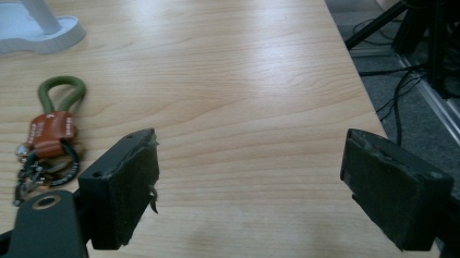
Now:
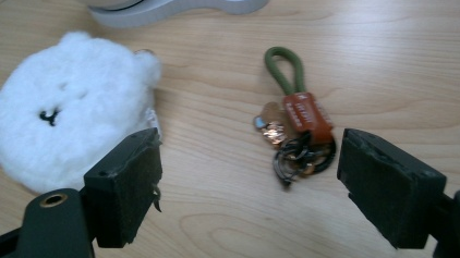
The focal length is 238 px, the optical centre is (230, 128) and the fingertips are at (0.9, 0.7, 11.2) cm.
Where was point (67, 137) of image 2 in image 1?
out of view
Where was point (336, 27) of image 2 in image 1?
[130, 53]
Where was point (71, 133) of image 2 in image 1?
out of view
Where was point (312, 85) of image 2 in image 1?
[90, 105]
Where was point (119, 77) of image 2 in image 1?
out of view
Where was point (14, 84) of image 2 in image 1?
out of view
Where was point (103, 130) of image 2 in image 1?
out of view
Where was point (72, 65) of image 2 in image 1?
out of view
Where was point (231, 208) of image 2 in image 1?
out of view
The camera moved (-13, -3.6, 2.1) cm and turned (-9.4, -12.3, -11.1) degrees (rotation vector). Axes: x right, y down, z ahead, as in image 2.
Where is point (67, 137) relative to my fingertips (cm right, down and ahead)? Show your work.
In image 1: out of view, so can't triangulate
Depth ≈ 16.6 cm
Right of the camera = (x − centre x) × depth / focal length = (67 − 230) × 16.6 / 238 = -11.4 cm
Down from the camera = (y − centre y) × depth / focal length = (137 − 128) × 16.6 / 238 = 0.6 cm
From the fingertips = (right, down, depth) − fingertips = (-11.4, 0.6, 16.6) − (0.9, 0.7, 11.2) = (-12.3, -0.1, 5.4) cm
Between the fingers? no
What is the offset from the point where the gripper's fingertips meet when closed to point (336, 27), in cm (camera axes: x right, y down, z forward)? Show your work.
In image 1: (130, 53)
Lens distortion: small
With the camera's turn undone = (130, 53) rotated by (9.4, 12.3, 11.1) degrees = (201, 0)
Disparity in x = 201 − 336 = -135 px
Pixels from centre = 201 − 230 = -29 px
Depth = (focal length × move right − pixels from centre × move ahead) / disparity = (238 × (-13) − (-29) × 2.1) / (-135) = (-3094 − (-60.9)) / (-135) = -3033.1 / (-135) = 22.5 cm
Right of the camera = (x − centre x) × depth / focal length = (336 − 230) × 22.5 / 238 = 10.0 cm
Down from the camera = (y − centre y) × depth / focal length = (27 − 128) × 22.5 / 238 = -9.5 cm
From the fingertips = (right, down, depth) − fingertips = (10.0, -9.5, 22.5) − (0.9, 0.7, 11.2) = (9.1, -10.2, 11.3) cm
Between the fingers? no
